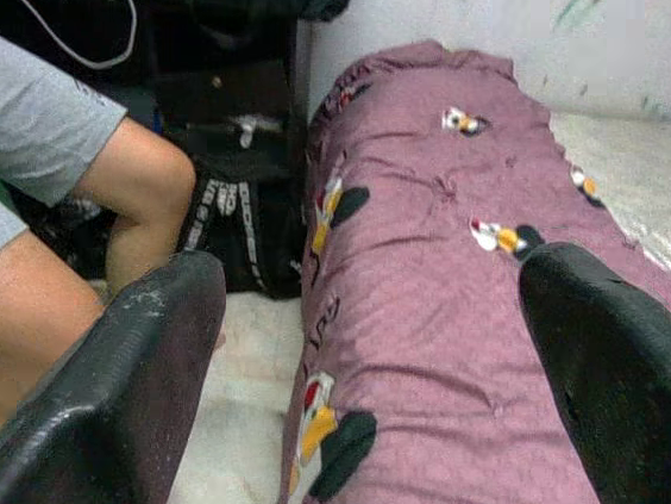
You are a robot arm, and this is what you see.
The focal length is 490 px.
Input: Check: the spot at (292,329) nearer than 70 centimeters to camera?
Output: No
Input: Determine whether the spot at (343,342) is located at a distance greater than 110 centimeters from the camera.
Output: No
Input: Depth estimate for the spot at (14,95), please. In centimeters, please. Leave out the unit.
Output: 62.5
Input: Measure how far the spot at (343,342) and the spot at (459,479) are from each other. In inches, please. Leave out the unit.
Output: 8.4
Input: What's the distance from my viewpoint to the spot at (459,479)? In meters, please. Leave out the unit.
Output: 0.433
